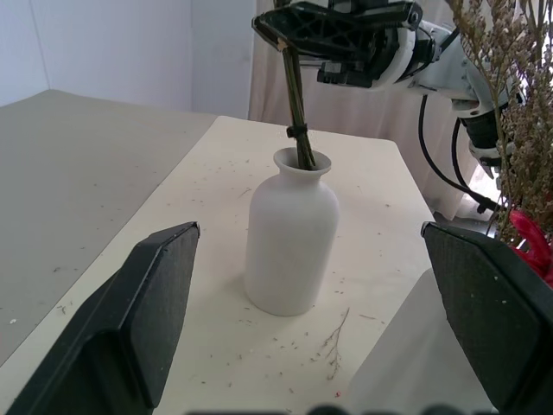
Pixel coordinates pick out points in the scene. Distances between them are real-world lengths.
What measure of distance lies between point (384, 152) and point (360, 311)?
458 mm

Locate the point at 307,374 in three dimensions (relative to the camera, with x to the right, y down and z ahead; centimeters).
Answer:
(2.3, 12.6, 25.9)

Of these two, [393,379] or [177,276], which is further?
[393,379]

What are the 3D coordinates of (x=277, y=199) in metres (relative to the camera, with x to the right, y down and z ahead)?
(0.001, -0.008, 0.255)

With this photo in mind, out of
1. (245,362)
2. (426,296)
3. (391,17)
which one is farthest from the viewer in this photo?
(245,362)

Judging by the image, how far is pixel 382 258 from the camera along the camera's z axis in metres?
0.389

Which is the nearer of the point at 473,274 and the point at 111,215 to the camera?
the point at 473,274

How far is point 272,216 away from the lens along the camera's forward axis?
0.256 metres

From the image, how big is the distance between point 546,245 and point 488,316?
2.01 inches

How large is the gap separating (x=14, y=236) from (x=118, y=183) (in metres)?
0.144

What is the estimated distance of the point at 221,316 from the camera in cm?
29.6

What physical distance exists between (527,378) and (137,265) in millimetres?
78

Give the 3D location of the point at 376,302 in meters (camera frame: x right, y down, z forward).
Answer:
(0.097, 0.090, 0.331)

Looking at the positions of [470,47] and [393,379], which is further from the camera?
[393,379]

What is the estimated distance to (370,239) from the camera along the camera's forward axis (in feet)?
1.377

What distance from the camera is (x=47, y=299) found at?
0.290m

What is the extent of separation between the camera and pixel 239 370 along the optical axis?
0.839ft

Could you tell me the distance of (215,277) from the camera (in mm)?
335

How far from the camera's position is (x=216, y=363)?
25.8cm

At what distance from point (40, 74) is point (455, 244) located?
0.938 meters

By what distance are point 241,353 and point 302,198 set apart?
0.433 ft

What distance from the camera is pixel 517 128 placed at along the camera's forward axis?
0.107m

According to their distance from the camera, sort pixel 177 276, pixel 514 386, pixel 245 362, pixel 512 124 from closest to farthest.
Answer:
pixel 514 386 → pixel 177 276 → pixel 512 124 → pixel 245 362
